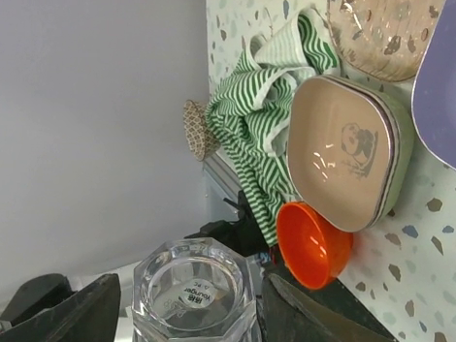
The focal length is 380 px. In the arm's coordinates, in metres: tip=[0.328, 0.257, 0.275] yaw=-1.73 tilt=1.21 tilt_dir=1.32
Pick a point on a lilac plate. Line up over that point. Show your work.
Lilac plate: at (454, 93)
Spot straight below the gripper: (190, 273)
Offset right in the picture ~ -0.098 m (measured parallel to the ground, though from here the point appears right of the landing spot)
Offset up in the picture ~ -0.013 m (measured parallel to the ground, though from here the point appears above the landing spot)
Picture right, in the arm's axes = (cos(yaw), sin(yaw)) = (cos(-1.73), sin(-1.73)) = (-0.159, -0.987)
Picture up, in the arm's axes = (-sin(yaw), cos(yaw)) = (0.987, -0.159)
Move = offset right * picture right + offset up * picture up = -0.098 * (-0.159, -0.987) + (-0.013) * (0.987, -0.159) = (0.003, 0.099) m
Target = tip + move = (0.328, 0.257) + (0.003, 0.099) = (0.331, 0.356) m
Distance to move = sqrt(0.003**2 + 0.099**2) = 0.099 m
Already lined up (within 0.02 m)? 0.099 >= 0.02, so no
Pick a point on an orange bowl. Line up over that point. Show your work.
Orange bowl: at (304, 229)
Spot straight below the gripper: (190, 273)
Offset right in the picture ~ -0.190 m (measured parallel to the ground, though from here the point appears right of the landing spot)
Offset up in the picture ~ -0.238 m (measured parallel to the ground, though from here the point appears above the landing spot)
Picture right, in the arm's axes = (cos(yaw), sin(yaw)) = (cos(-1.73), sin(-1.73)) = (-0.159, -0.987)
Picture up, in the arm's axes = (-sin(yaw), cos(yaw)) = (0.987, -0.159)
Move = offset right * picture right + offset up * picture up = -0.190 * (-0.159, -0.987) + (-0.238) * (0.987, -0.159) = (-0.205, 0.225) m
Target = tip + move = (0.328, 0.257) + (-0.205, 0.225) = (0.123, 0.482) m
Distance to move = sqrt((-0.205)**2 + 0.225**2) = 0.304 m
Already lined up (within 0.02 m)? 0.304 >= 0.02, so no
